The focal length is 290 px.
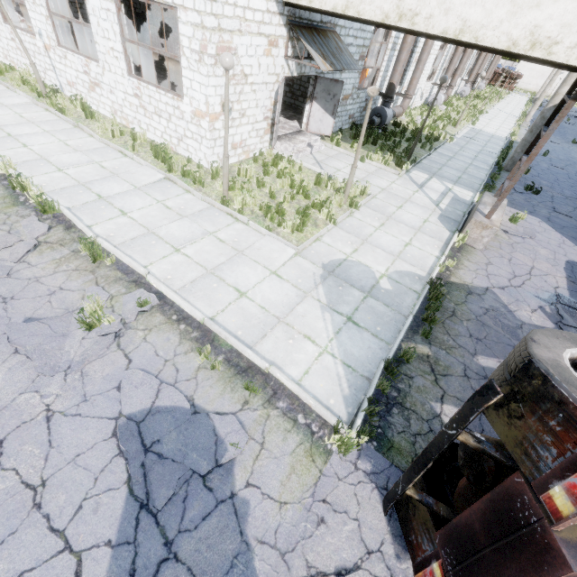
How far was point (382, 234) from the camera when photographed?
28.6ft

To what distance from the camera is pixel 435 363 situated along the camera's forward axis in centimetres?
555

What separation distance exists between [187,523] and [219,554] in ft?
1.59

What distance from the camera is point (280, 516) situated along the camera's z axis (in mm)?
3506

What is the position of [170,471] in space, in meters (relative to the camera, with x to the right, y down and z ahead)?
(-1.48, 2.30, 3.63)

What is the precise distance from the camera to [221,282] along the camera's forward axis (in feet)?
20.2

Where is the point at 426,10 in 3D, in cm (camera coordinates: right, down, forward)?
(325, -654, 678)

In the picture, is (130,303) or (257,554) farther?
(130,303)

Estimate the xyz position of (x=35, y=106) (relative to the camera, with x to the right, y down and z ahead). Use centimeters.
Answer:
(-994, -714, 1134)

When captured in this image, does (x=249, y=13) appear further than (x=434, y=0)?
Yes

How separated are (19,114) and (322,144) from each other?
11.7m

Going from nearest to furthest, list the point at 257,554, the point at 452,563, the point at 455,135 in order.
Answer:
the point at 452,563, the point at 257,554, the point at 455,135

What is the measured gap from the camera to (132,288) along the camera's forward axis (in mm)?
5648

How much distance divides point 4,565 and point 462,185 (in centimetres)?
1650

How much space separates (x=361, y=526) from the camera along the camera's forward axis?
357 cm

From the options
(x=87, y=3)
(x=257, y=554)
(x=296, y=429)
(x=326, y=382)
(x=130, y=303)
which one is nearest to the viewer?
(x=257, y=554)

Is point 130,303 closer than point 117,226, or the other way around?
point 130,303

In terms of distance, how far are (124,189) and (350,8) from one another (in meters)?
7.76

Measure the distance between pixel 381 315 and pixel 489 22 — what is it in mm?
6848

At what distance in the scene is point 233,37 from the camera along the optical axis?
811 cm

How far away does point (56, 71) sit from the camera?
489 inches

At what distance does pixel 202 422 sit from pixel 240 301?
2427mm

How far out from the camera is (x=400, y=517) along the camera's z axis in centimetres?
359
